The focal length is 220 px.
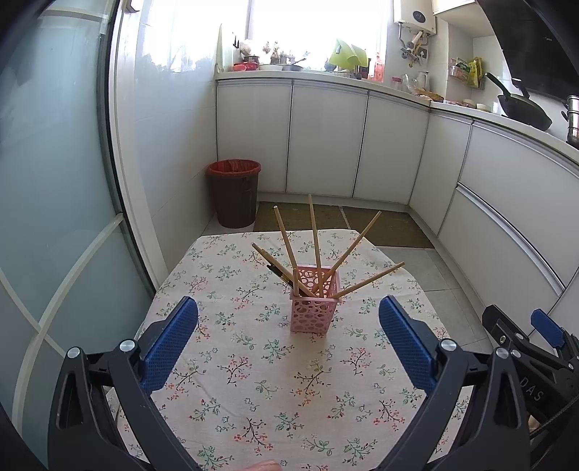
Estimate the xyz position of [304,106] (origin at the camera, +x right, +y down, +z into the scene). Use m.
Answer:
(0.074, -0.671, 1.006)

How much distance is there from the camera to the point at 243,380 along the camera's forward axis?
0.948 feet

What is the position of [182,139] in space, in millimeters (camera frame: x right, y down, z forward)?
(-407, -369, 718)

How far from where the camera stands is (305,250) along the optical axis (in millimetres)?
557

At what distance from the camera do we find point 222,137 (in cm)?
109.7

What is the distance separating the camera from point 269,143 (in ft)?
3.689

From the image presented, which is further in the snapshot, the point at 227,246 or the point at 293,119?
the point at 293,119

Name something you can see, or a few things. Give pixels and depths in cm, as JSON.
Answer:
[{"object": "pink perforated holder", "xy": [313, 308], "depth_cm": 32.6}, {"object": "floral tablecloth", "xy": [253, 380], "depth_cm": 29.1}]

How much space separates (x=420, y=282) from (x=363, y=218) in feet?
1.782

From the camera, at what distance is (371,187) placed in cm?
126.7

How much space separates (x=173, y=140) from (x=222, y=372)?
28.58 inches

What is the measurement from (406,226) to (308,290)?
115.2cm

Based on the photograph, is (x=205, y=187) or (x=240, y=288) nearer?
(x=240, y=288)

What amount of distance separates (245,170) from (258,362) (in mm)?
1015

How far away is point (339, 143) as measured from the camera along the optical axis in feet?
3.659

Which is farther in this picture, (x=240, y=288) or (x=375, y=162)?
(x=375, y=162)

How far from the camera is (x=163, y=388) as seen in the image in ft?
0.815

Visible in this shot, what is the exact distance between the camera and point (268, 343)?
351 millimetres
